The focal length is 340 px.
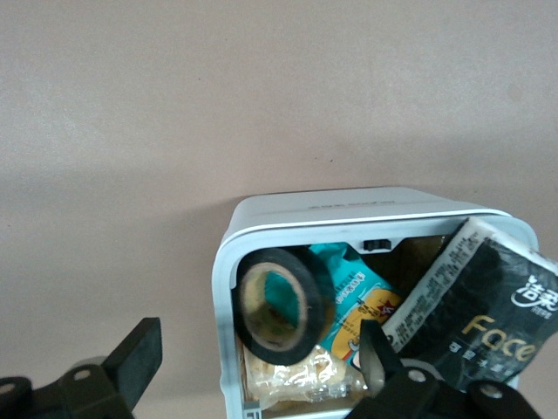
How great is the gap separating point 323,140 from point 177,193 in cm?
11.7

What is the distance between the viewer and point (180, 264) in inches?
10.53

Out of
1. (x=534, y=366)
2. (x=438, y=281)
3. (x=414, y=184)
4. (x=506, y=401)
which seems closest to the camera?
(x=506, y=401)

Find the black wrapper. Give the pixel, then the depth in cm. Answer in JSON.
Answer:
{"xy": [493, 319], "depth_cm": 13.4}

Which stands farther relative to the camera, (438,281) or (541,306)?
(438,281)

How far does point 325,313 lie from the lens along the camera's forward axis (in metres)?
0.16

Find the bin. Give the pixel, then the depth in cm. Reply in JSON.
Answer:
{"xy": [228, 289], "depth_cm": 14.7}

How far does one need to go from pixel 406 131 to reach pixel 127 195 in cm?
21.7

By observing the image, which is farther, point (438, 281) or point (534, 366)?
point (534, 366)

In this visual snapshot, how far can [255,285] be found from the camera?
164 millimetres

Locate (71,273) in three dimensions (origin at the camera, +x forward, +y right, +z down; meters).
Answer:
(0.262, -0.165, 0.047)

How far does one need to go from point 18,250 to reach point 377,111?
0.957 feet

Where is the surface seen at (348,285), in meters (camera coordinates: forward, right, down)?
(0.171, 0.034, 0.036)

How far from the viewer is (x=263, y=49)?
0.24 meters

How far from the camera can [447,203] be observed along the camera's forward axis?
0.589 ft

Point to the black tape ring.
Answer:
(279, 301)

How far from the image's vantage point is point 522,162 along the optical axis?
0.892 ft

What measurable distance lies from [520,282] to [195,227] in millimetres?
208

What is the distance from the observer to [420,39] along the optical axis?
0.24m

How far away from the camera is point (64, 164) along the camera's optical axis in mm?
244
